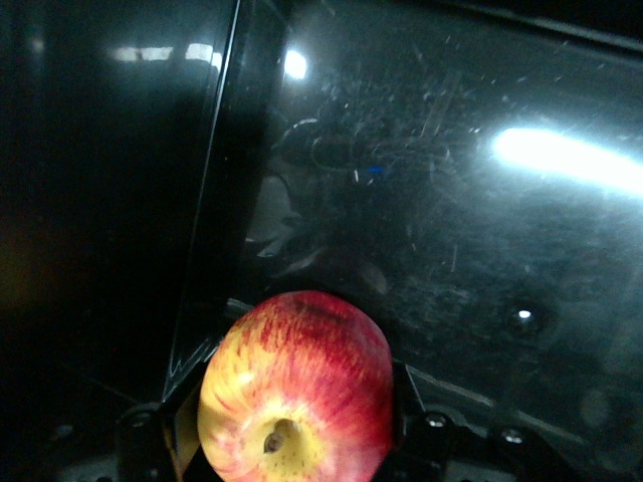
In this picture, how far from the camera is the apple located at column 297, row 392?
Estimated at 11.2 cm.
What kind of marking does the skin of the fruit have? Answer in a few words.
Red streaks over yellow
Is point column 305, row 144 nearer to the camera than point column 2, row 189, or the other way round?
It looks like point column 2, row 189 is nearer.
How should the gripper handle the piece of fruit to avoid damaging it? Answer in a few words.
Grip gently to avoid bruising
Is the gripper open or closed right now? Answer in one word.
Open
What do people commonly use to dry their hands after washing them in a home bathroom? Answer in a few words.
A hand towel
